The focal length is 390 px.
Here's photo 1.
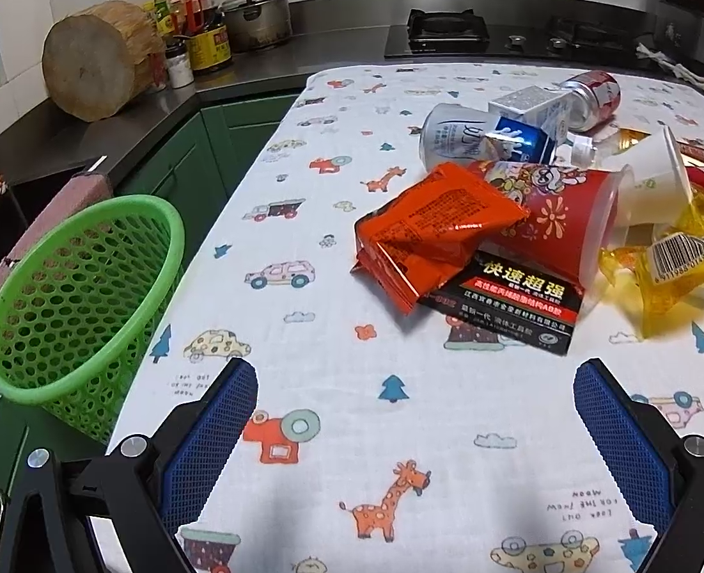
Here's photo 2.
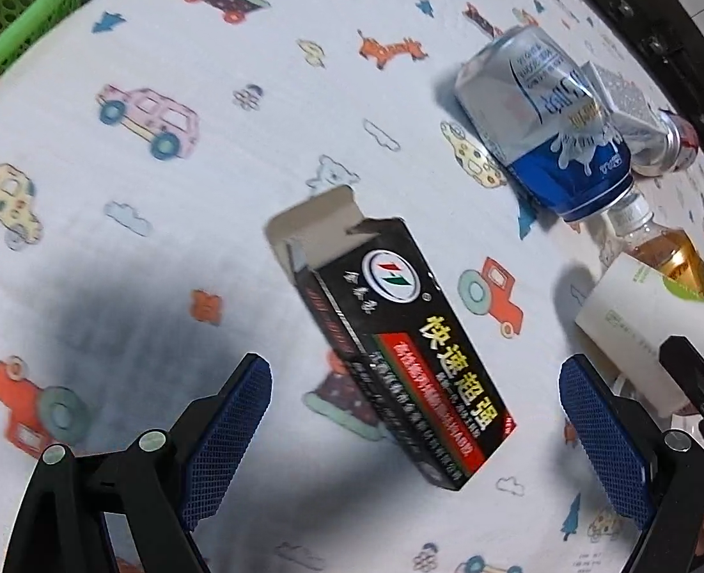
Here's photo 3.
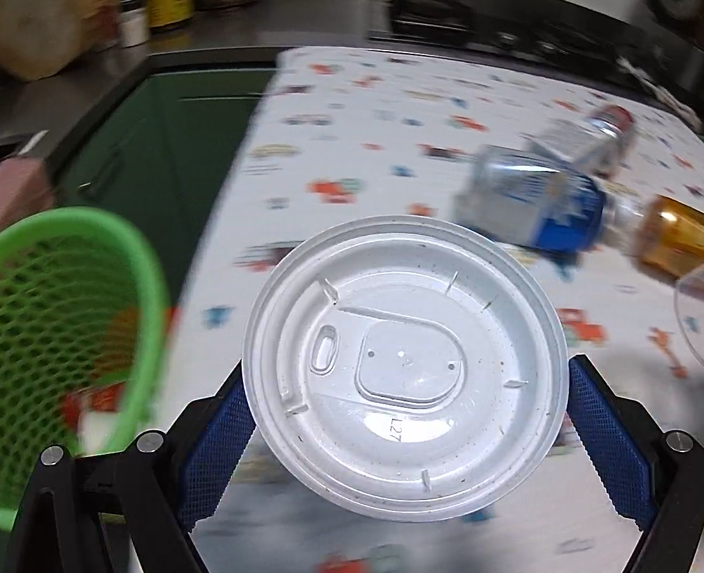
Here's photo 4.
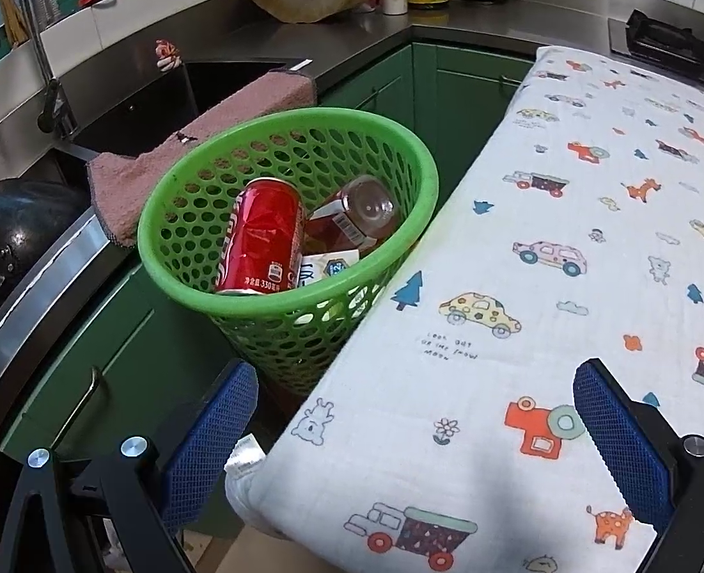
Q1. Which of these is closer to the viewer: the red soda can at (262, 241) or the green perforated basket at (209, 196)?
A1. red soda can

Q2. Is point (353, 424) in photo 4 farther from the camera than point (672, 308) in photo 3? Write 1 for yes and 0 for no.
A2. 0

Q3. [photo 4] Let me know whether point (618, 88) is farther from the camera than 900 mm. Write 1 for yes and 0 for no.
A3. 0

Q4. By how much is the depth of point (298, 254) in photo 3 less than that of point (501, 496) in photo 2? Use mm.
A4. 49

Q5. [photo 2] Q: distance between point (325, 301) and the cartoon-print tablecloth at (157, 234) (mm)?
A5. 70

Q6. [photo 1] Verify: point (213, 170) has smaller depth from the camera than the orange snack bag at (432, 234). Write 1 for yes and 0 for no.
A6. 0

